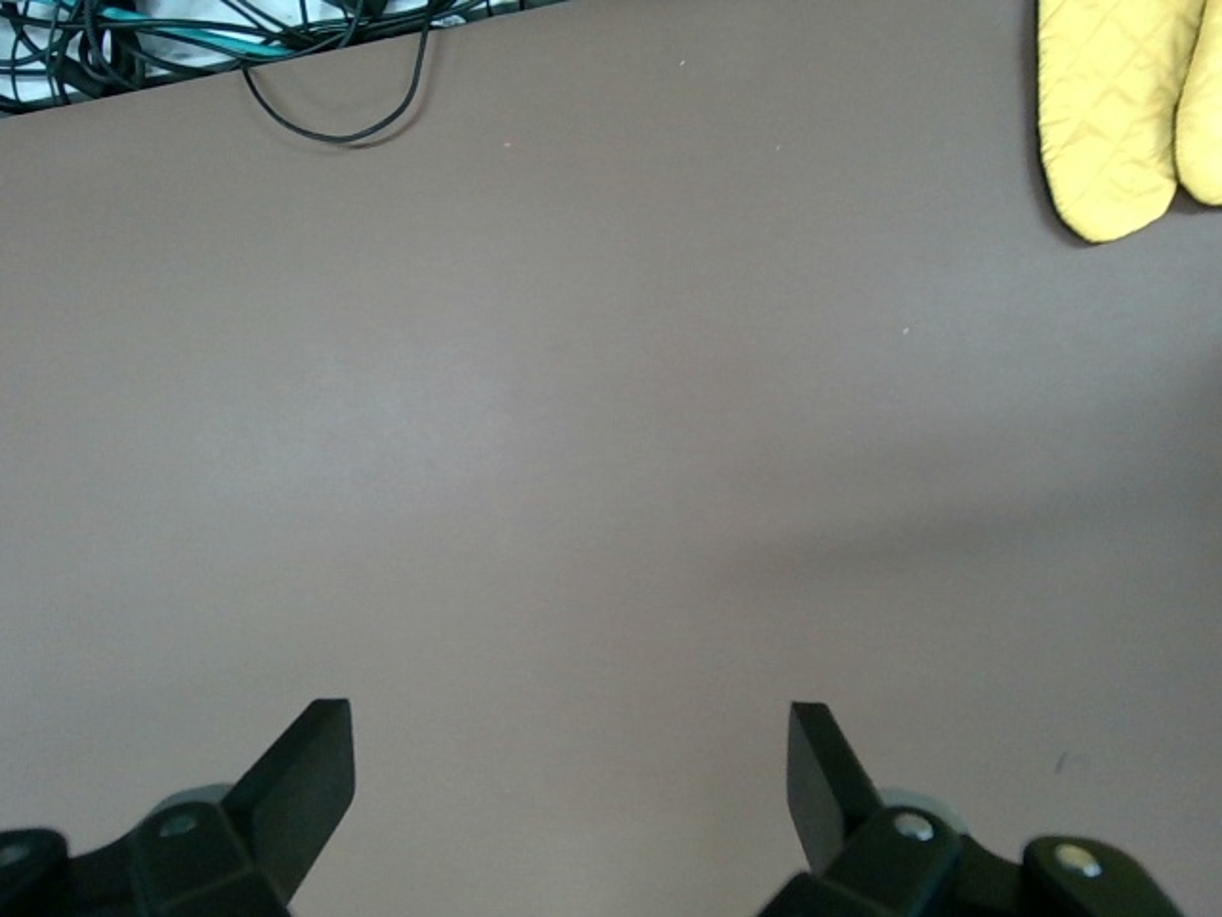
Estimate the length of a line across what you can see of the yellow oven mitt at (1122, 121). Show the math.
Actual size: about 10.0 cm
Opposite edges: (1039, 121), (1175, 121)
Size in the image = 1175 - 1039 = 136 px
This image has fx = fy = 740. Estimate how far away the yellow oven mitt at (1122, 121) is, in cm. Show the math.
Depth = focal length * actual size / size in the image = 740 * 10.0 / 136 = 54.4 cm
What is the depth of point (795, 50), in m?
0.59
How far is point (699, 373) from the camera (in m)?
0.60
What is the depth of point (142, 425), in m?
0.62
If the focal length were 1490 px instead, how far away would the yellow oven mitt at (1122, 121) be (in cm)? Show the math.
Depth = focal length * actual size / size in the image = 1490 * 10.0 / 136 = 109.6 cm
